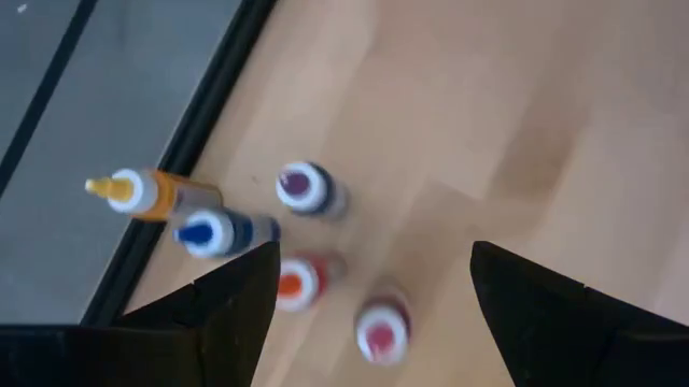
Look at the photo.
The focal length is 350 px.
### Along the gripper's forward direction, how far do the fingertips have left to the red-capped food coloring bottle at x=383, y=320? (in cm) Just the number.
5.8

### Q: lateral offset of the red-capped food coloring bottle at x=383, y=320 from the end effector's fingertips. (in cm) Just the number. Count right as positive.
0.9

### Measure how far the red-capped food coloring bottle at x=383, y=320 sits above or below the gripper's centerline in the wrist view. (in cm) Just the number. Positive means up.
-7.3

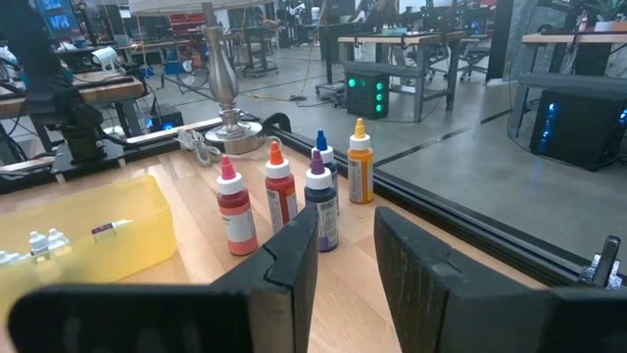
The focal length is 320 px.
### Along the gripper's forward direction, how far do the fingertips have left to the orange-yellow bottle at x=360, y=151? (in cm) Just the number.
31.6

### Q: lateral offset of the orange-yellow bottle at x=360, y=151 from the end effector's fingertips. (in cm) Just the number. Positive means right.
5.4

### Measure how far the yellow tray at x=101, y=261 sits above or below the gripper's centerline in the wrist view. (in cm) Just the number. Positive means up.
-14.4

